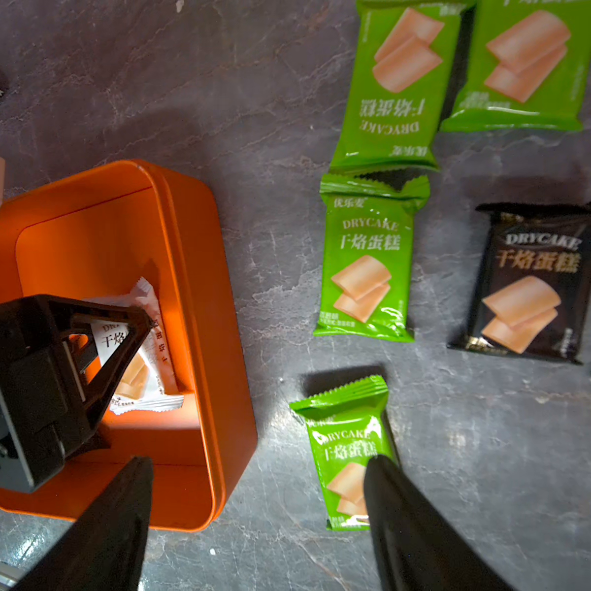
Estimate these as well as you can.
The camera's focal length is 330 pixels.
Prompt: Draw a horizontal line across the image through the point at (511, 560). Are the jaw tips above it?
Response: yes

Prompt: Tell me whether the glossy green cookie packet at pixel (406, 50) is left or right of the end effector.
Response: right

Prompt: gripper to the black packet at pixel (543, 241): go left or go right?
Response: right

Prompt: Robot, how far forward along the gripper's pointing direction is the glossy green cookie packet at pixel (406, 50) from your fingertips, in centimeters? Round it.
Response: 12

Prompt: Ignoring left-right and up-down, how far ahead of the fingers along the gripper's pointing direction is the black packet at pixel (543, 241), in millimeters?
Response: 75

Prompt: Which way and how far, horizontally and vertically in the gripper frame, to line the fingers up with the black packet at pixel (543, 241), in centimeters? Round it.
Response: right: 12, up: 4

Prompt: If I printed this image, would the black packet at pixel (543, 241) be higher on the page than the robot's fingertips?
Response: yes

